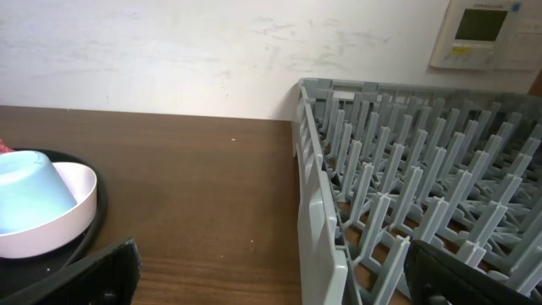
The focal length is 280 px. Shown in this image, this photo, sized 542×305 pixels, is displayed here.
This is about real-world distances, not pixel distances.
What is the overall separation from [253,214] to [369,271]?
14.9cm

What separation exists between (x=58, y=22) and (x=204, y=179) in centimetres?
44.2

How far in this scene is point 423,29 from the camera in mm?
523

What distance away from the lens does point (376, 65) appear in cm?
56.0

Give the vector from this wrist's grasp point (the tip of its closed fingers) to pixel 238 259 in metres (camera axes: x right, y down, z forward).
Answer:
(-0.032, 0.081, 0.199)

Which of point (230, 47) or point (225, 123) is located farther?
point (225, 123)

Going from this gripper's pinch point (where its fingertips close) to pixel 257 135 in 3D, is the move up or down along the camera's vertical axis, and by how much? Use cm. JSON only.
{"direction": "up", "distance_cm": 6.6}

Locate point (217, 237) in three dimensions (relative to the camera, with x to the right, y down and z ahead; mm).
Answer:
(-60, 100, 319)

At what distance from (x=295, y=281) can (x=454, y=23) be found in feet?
1.786

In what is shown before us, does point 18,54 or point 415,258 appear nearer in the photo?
point 415,258

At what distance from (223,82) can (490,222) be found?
19.44 inches

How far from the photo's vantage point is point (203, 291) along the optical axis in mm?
261

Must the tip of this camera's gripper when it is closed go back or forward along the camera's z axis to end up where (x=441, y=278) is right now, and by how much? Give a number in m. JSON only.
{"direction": "back", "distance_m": 0.019}

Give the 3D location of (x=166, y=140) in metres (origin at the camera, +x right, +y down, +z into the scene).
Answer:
(-0.192, -0.021, 0.516)

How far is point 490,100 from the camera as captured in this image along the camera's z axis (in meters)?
0.528

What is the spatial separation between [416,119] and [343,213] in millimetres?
340

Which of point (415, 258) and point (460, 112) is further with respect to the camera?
point (460, 112)

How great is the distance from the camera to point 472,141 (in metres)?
0.494

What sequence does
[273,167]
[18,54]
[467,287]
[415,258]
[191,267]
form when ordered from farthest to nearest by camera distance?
1. [18,54]
2. [273,167]
3. [191,267]
4. [415,258]
5. [467,287]

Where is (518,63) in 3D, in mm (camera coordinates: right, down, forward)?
(500, -175, 544)

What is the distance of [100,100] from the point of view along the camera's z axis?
0.606 metres

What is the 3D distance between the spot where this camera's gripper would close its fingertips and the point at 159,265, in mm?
234

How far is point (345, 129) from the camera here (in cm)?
39.5

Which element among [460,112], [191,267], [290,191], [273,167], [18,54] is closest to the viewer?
[191,267]

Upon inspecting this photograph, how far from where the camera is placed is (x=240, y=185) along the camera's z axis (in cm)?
40.8

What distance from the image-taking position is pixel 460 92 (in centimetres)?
53.7

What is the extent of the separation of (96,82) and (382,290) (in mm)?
644
